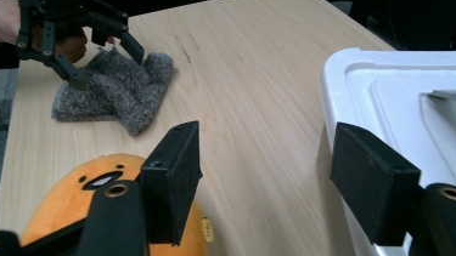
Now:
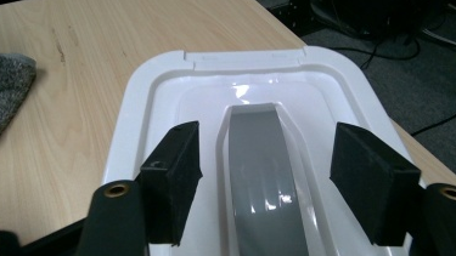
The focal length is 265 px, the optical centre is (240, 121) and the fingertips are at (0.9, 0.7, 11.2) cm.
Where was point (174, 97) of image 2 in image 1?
[363, 85]
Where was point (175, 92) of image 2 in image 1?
[362, 81]
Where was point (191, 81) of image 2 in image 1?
[372, 73]
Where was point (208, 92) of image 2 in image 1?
[393, 81]
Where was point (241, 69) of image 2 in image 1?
[413, 65]
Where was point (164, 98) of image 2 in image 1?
[354, 85]
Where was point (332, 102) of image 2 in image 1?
out of view
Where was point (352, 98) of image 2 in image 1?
out of view
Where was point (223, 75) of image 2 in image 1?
[397, 70]
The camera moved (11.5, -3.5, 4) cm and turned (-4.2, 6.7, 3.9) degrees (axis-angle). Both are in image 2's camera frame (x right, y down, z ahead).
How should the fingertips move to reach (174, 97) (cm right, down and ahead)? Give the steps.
Match in image 1: (363, 85)
Lens distortion: small
Without the rotation = (363, 85) rotated by (4.2, -6.7, -3.9) degrees = (325, 60)
Shift in x = 325 - 174 = 151 px
Pixels from centre = 325 - 240 = 85 px
Depth = (focal length * move right - pixels from centre * move ahead) / shift = (265 * 11.5 - 85 * 4) / 151 = (3047.5 - 340) / 151 = 2707.5 / 151 = 17.9 cm
Right of the camera = (x - centre x) * depth / focal length = (174 - 240) * 17.9 / 265 = -4.5 cm
Down from the camera = (y - centre y) * depth / focal length = (97 - 121) * 17.9 / 265 = -1.6 cm
From the fingertips = (right, down, depth) - fingertips = (-4.5, -1.6, 17.9) - (0.9, 0.7, 11.2) = (-5.4, -2.3, 6.7) cm
Is that point where the fingertips would close? no
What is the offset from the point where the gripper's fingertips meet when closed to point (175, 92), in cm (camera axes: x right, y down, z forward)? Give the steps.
Match in image 1: (362, 81)
Lens distortion: small
Without the rotation = (362, 81) rotated by (4.2, -6.7, -3.9) degrees = (324, 56)
Shift in x = 324 - 175 = 149 px
Pixels from centre = 324 - 240 = 84 px
Depth = (focal length * move right - pixels from centre * move ahead) / shift = (265 * 11.5 - 84 * 4) / 149 = (3047.5 - 336) / 149 = 2711.5 / 149 = 18.2 cm
Right of the camera = (x - centre x) * depth / focal length = (175 - 240) * 18.2 / 265 = -4.5 cm
Down from the camera = (y - centre y) * depth / focal length = (92 - 121) * 18.2 / 265 = -2.0 cm
From the fingertips = (right, down, depth) - fingertips = (-4.5, -2.0, 18.2) - (0.9, 0.7, 11.2) = (-5.4, -2.7, 7.0) cm
Is that point where the fingertips would close? no
